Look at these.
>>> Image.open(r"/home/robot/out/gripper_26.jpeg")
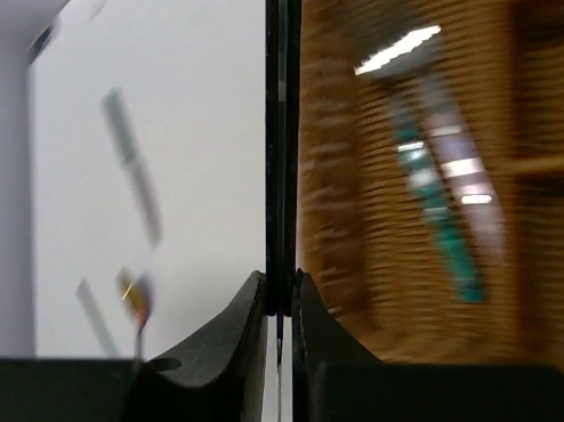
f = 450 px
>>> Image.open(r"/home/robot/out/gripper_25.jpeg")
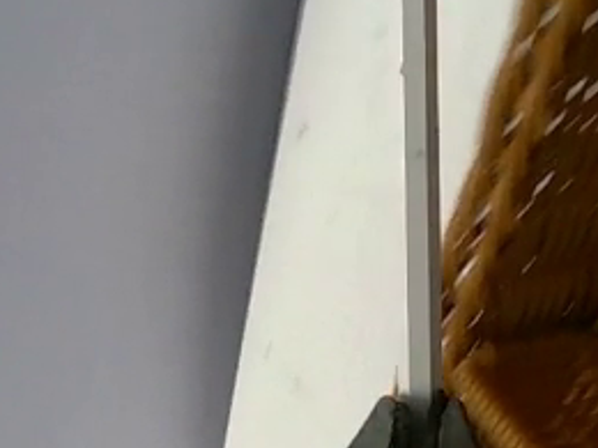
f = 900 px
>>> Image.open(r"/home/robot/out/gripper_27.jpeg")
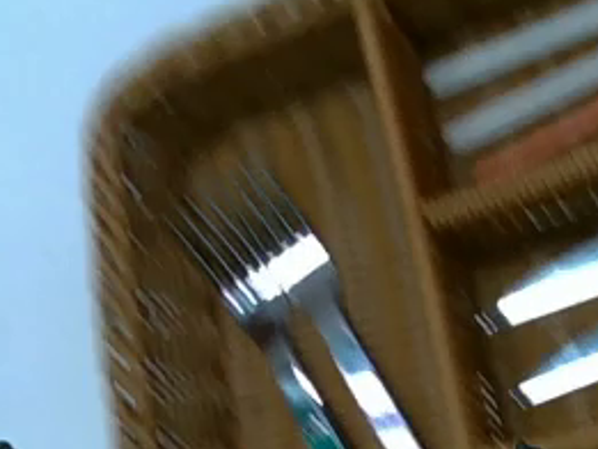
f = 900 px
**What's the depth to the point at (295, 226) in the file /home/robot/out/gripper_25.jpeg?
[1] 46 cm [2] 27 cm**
[1]

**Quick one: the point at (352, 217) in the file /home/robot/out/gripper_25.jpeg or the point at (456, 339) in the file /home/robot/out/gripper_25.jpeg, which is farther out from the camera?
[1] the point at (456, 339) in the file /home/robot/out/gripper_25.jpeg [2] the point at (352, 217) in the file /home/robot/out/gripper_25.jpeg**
[2]

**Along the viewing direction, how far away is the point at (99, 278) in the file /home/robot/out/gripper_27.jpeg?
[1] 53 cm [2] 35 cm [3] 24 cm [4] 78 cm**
[2]

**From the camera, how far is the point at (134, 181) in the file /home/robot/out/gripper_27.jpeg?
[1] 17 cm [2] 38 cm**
[2]

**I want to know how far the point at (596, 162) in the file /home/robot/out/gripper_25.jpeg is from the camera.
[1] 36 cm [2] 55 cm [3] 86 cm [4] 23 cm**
[4]

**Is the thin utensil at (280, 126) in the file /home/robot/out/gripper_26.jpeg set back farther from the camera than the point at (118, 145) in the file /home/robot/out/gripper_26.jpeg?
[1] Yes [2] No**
[2]

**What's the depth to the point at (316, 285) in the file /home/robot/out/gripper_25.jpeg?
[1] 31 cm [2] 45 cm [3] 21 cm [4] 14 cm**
[2]

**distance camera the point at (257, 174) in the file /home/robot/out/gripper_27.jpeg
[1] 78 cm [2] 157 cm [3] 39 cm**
[3]

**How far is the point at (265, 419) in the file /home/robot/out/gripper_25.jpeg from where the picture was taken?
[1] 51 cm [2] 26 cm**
[1]

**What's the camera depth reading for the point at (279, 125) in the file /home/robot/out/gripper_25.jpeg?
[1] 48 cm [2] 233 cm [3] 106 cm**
[1]

